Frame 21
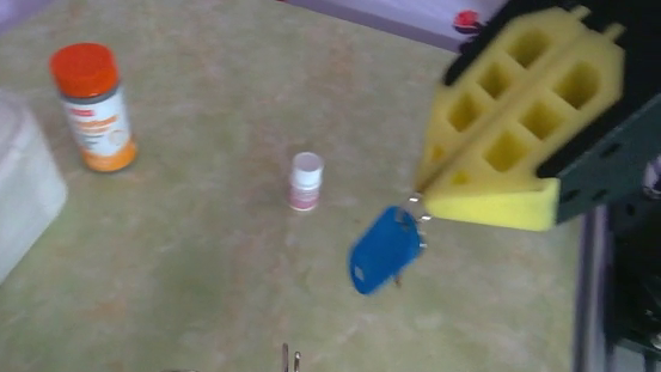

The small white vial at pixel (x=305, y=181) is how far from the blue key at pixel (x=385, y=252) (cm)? Approx. 24.8 cm.
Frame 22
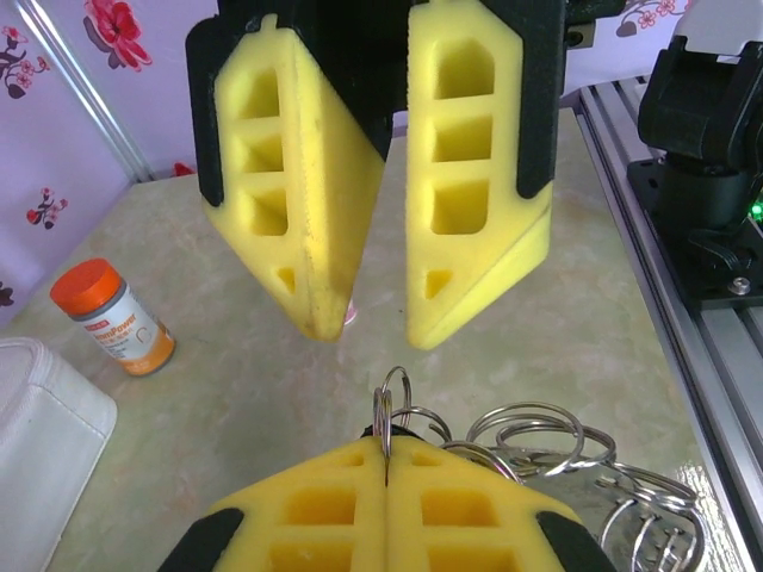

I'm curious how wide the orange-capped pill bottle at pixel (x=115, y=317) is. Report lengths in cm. Approx. 4.8 cm.
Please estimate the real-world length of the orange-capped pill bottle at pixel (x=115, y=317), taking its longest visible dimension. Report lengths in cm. Approx. 11.6 cm.
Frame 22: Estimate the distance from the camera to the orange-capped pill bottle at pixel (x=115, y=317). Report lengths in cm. Approx. 39.6 cm.
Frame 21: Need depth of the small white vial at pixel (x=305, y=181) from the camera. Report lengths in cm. Approx. 41.1 cm.
